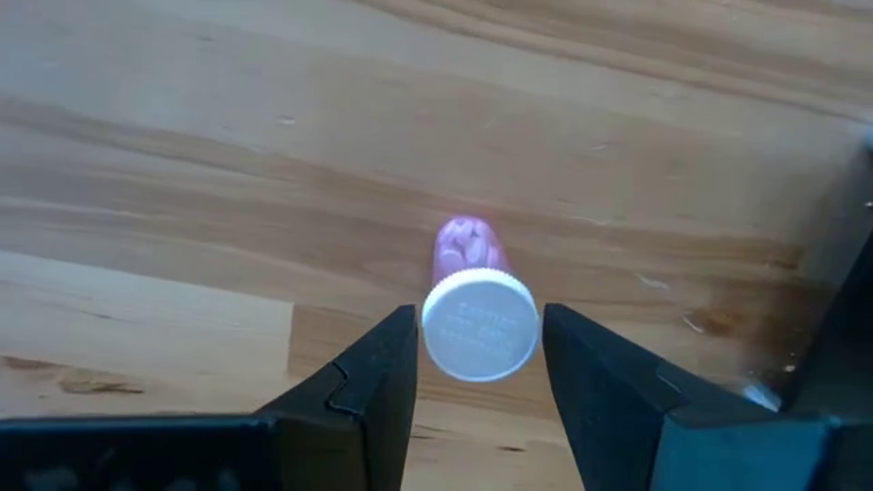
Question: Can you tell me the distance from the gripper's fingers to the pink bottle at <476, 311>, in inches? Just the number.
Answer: 0.6

